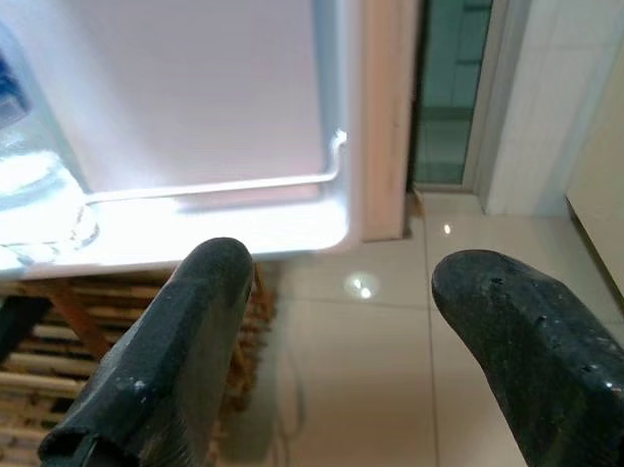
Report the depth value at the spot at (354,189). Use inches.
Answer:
It's about 10.4 inches away.
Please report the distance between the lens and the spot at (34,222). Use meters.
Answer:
0.256 meters.
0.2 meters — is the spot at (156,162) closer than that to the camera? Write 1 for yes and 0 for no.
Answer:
0
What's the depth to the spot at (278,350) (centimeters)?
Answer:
Around 95.4 centimeters.
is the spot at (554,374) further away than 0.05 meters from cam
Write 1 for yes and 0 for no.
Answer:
1
